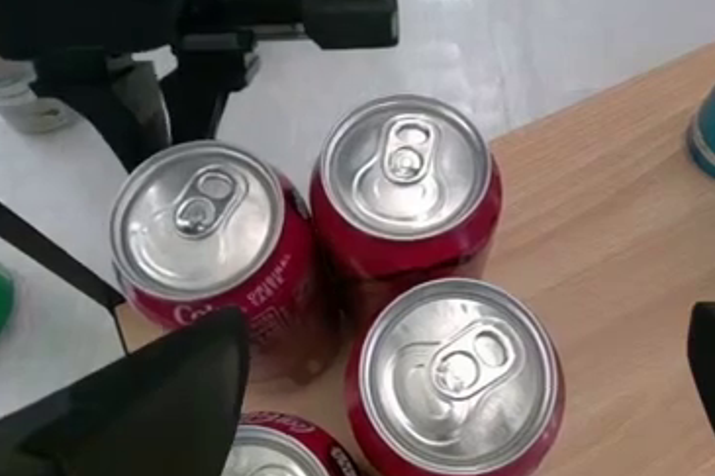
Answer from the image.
the red Coca-Cola can at (455, 384) forward distance from tips along the gripper's pointing direction (m) = 0.058
Vertical direction from the gripper axis to the red Coca-Cola can at (455, 384) in wrist view = down
